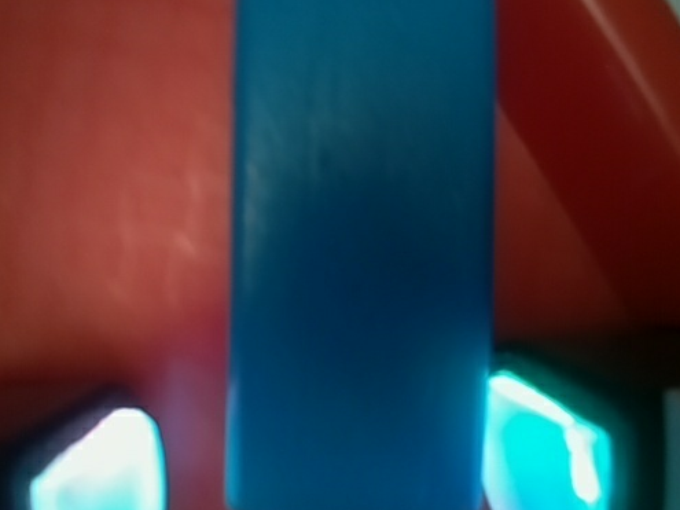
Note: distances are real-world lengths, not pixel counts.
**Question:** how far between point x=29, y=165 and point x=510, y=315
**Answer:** Around 8 cm.

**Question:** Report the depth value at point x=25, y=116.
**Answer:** About 7 cm from the camera.

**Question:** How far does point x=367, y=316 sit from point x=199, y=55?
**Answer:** The distance is about 5 cm.

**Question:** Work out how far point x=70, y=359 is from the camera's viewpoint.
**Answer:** Its depth is about 7 cm.

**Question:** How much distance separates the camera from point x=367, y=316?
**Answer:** About 6 cm from the camera.

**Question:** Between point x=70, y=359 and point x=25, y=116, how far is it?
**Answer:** approx 4 cm

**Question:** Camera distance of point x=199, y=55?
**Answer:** Estimated at 7 cm.

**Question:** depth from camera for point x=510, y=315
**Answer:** It's about 7 cm away.

